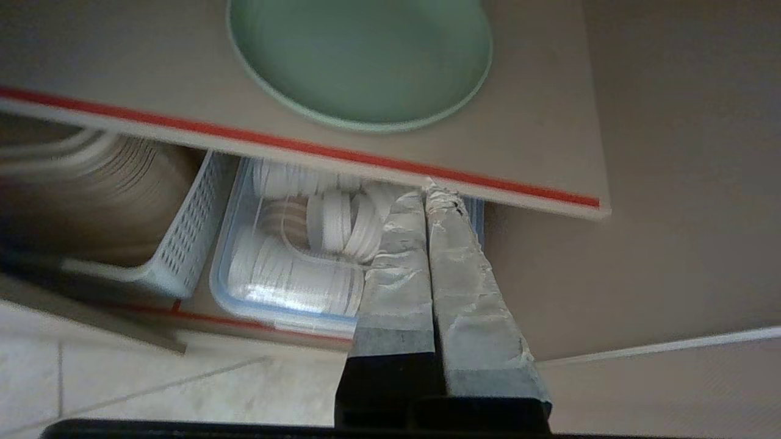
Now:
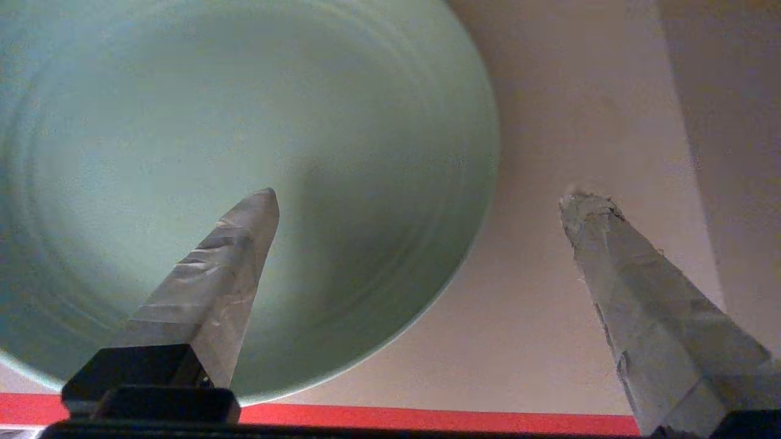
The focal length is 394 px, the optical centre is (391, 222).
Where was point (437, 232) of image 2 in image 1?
[457, 95]
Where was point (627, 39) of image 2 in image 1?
[565, 27]
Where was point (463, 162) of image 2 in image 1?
[472, 65]
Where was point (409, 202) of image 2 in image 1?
[443, 83]
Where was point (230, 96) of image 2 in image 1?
[352, 24]
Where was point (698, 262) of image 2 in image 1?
[591, 132]
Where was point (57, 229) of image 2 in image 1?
[272, 66]
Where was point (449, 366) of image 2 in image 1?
[461, 155]
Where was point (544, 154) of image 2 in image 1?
[514, 74]
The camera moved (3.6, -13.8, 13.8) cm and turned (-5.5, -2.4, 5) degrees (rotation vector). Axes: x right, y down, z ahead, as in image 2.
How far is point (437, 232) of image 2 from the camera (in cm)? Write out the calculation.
Same point in image 1: (457, 95)
Lens distortion: small
Without the rotation = (457, 95) rotated by (5.5, 2.4, -5) degrees = (463, 44)
Parallax in y = 44 - 232 = -188 px
Pixels from centre = 44 - 222 = -178 px
Depth = (focal length * move down - pixels from centre * move ahead) / parallax = (394 * (-13.8) - (-178) * 13.8) / (-188) = (-5437.2 - (-2456.4)) / (-188) = -2980.8 / (-188) = 15.9 cm
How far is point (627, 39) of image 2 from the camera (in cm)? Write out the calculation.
Same point in image 1: (565, 27)
Lens distortion: small
Without the rotation = (565, 27) rotated by (5.5, 2.4, -5) degrees = (575, -44)
Parallax in y = -44 - 39 = -83 px
Pixels from centre = -44 - 222 = -266 px
Depth = (focal length * move down - pixels from centre * move ahead) / parallax = (394 * (-13.8) - (-266) * 13.8) / (-83) = (-5437.2 - (-3670.8)) / (-83) = -1766.4 / (-83) = 21.3 cm
